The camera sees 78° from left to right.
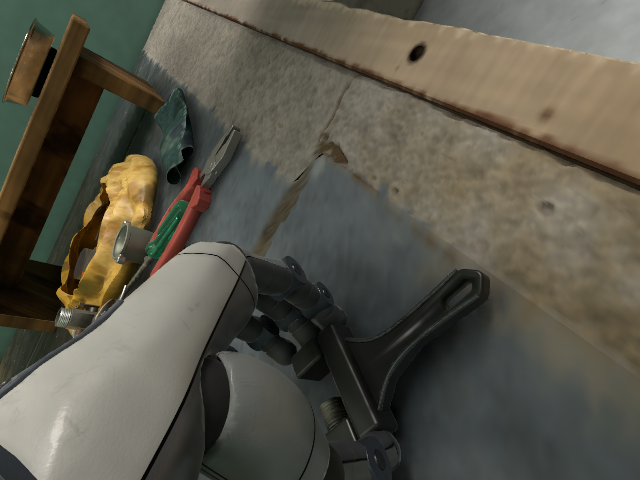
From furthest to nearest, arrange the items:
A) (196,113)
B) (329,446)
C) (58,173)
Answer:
1. (58,173)
2. (196,113)
3. (329,446)

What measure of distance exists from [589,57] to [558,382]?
0.442 ft

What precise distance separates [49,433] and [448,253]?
0.166 metres

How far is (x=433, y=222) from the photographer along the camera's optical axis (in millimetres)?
203

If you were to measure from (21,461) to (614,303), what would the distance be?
0.168 m

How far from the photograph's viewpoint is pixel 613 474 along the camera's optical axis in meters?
0.123

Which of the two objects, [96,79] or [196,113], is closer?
[196,113]

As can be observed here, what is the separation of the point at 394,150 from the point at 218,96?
0.334 meters

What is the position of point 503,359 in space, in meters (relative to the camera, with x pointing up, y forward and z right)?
(-0.048, 0.157, 0.073)

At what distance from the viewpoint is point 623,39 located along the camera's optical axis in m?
0.544

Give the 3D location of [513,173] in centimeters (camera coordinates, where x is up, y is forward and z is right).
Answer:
(3.0, 17.8, 8.8)

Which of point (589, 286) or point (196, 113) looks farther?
point (196, 113)

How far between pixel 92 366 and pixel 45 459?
17mm

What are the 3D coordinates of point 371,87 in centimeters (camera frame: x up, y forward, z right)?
(10.6, 27.2, 3.6)

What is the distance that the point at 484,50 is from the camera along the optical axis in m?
0.209

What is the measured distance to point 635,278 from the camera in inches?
5.31

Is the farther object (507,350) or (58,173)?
(58,173)

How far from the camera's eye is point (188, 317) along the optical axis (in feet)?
0.320

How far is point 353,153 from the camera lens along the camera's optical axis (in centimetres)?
26.6

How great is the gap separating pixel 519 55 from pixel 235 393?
20.0cm

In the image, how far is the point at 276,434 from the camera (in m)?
0.095

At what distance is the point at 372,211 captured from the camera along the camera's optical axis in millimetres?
235

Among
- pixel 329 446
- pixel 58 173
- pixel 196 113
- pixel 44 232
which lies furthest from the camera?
pixel 44 232
